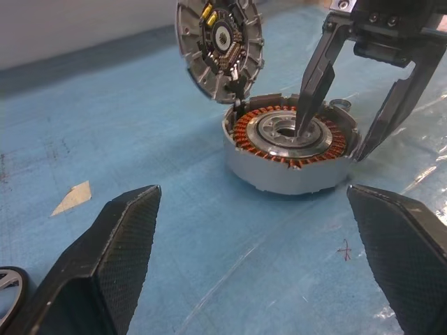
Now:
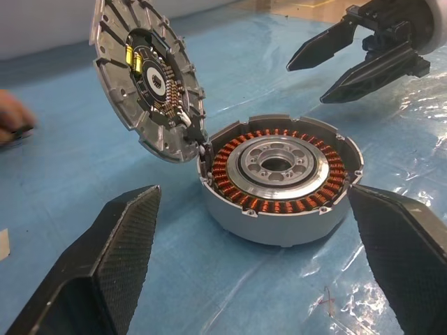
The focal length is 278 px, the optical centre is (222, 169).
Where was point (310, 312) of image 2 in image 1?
[328, 256]
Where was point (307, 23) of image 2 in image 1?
hidden
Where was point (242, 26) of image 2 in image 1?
[288, 18]
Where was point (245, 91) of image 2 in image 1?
[287, 79]
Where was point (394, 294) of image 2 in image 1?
on the gripper
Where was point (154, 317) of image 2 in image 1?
[201, 249]
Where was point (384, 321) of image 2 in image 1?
hidden
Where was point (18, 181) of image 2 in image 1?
[92, 146]
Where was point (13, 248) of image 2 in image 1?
[92, 194]
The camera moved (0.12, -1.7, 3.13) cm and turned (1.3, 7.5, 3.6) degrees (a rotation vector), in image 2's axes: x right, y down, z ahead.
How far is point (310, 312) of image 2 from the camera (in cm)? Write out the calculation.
Same point in image 1: (328, 256)
Lens distortion: small
Without the rotation = (328, 256) rotated by (-1.3, -7.5, -3.6) degrees = (294, 254)
Shift in y = 254 − 312 = -58 px
Pixels from centre = 254 − 169 = 85 px
Depth = (focal length × move down − pixels from centre × move ahead) ÷ shift = (278 × (-1.7) − 85 × 3.13) ÷ (-58) = (-472.6 − 266.05) ÷ (-58) = -738.65 ÷ (-58) = 12.7 cm
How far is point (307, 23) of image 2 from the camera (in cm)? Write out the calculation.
Same point in image 1: hidden, so can't triangulate
Depth by eye ≈ 54.9 cm
